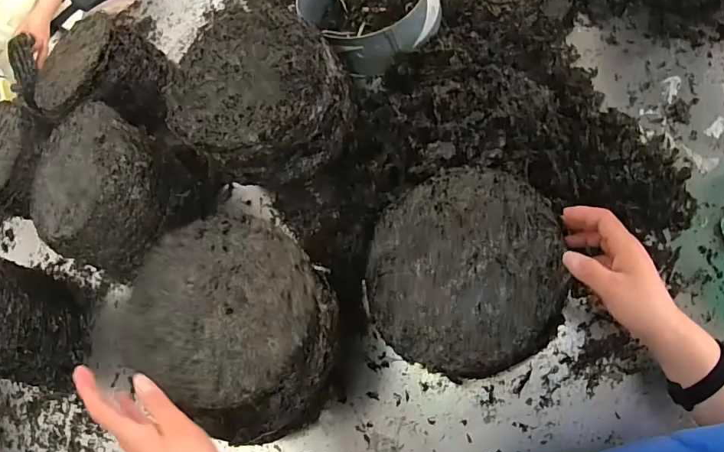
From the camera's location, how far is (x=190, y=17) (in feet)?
2.765

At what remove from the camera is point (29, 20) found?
0.819 metres

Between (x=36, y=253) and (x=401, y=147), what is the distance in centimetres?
76.0

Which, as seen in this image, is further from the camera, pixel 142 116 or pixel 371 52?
pixel 142 116

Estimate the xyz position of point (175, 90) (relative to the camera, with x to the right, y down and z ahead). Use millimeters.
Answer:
(-228, -166, 531)

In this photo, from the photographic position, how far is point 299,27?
0.512 metres

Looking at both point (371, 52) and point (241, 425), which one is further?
point (371, 52)

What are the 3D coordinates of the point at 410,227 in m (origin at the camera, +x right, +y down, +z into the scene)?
(0.049, 0.002, 0.479)

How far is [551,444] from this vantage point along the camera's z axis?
435mm

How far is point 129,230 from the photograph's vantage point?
546mm

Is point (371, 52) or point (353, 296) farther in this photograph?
point (371, 52)

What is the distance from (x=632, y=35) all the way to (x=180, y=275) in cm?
64.2

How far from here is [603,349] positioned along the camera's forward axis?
1.458 feet

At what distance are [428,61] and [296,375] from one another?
1.366ft

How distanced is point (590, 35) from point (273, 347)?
559 millimetres

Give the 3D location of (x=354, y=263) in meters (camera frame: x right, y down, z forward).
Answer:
(-0.008, 0.044, 0.557)

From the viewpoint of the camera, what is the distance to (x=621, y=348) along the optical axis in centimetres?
43.7

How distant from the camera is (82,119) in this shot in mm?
547

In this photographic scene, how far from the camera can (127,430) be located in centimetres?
31.8

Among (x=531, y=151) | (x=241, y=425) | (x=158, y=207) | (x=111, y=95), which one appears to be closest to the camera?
(x=241, y=425)

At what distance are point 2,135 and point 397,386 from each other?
30.08 inches

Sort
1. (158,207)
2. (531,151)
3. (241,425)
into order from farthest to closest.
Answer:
(158,207)
(531,151)
(241,425)

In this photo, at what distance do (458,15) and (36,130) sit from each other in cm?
71.0
